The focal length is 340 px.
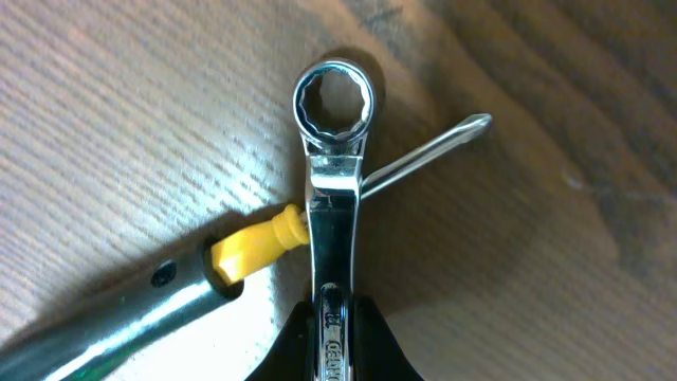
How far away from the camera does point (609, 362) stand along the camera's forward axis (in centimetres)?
10.2

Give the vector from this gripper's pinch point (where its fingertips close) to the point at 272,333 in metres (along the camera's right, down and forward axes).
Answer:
(-0.020, 0.010, 0.009)

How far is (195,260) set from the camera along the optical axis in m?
0.088

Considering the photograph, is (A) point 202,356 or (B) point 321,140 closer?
(B) point 321,140

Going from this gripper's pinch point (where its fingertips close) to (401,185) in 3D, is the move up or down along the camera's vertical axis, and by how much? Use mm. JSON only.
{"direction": "up", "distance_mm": 35}

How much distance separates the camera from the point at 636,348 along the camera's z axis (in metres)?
0.100

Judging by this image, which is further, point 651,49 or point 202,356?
point 202,356

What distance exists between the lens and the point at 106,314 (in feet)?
0.298

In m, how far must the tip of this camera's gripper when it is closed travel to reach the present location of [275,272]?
0.021

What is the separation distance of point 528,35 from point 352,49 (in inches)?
1.66

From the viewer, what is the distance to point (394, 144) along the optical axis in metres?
0.089

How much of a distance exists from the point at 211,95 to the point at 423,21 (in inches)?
2.22

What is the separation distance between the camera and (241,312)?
0.337ft

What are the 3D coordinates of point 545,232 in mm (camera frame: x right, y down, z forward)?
(56, 11, 93)

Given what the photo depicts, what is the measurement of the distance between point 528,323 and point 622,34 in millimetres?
79

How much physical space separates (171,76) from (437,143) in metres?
0.070

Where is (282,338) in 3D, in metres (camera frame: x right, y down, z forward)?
(-0.012, 0.030, 0.070)

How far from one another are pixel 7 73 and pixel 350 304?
10.9 centimetres

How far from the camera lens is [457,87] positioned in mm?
85

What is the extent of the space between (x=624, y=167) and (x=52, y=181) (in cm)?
15.6

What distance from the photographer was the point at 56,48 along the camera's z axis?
8.8cm

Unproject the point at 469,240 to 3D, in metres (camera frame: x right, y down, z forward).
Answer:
(0.035, 0.014, 0.095)

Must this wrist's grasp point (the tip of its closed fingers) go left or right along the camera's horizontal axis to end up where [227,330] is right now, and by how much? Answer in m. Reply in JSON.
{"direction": "left", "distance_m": 0.034}

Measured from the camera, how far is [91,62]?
88 mm
